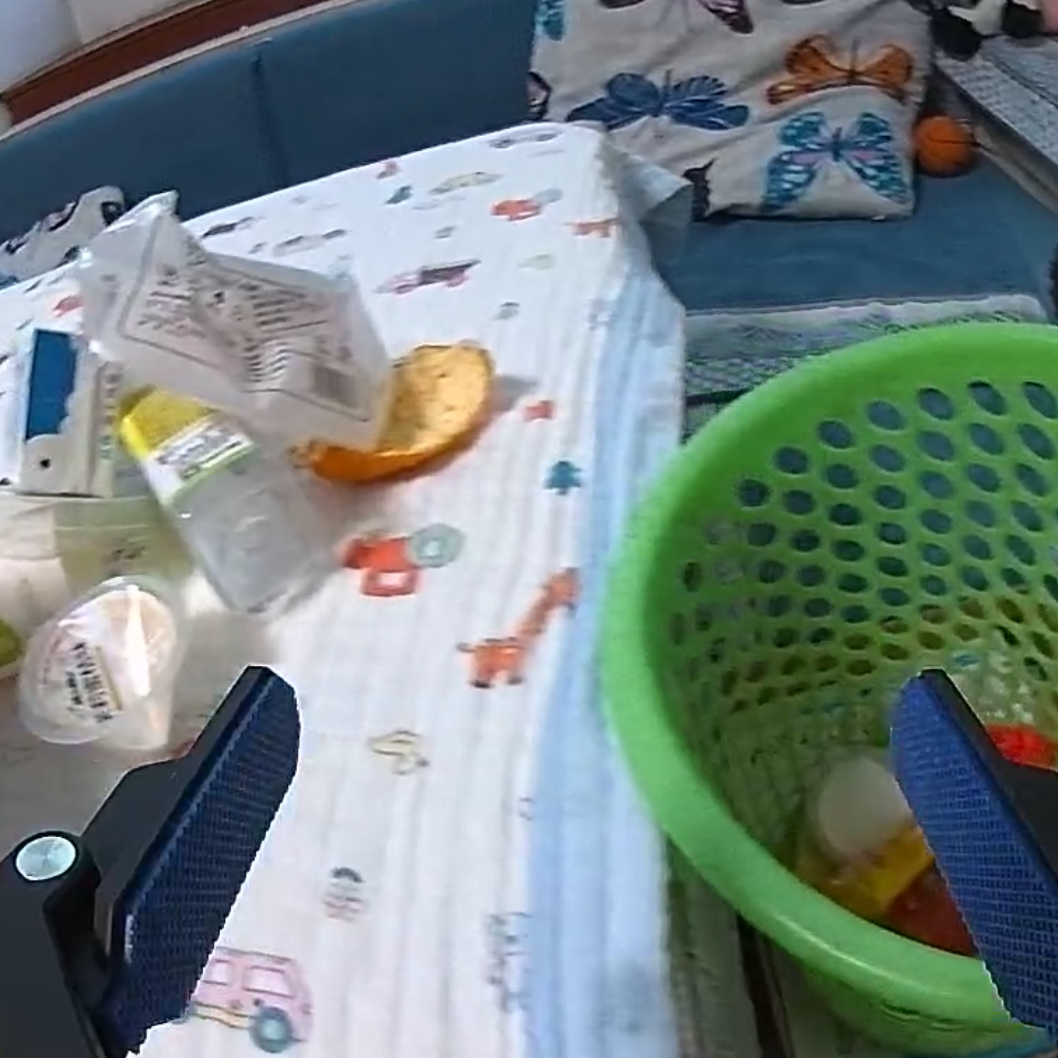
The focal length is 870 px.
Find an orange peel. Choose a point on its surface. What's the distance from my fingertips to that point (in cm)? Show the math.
Where the fingertips would meet: at (600, 685), depth ≈ 12.9 cm
Orange peel: at (420, 407), depth ≈ 34.9 cm
Ahead = object depth - fingertip depth = 34.9 - 12.9 = 22.0 cm
Right of the fingertips ≈ -7.2 cm
Down from the fingertips ≈ -5.3 cm
Straight-line distance = √(ahead² + right² + down²) = √(22.0² + (-7.2)² + (-5.3)²) = 23.7 cm
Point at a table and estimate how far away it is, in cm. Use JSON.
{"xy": [448, 946], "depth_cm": 18.4}
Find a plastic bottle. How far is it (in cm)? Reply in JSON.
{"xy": [217, 498], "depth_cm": 26.1}
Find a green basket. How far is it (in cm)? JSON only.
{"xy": [1008, 554], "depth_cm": 36.9}
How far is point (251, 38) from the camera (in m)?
1.305
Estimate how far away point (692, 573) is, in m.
0.290
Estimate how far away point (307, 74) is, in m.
1.264
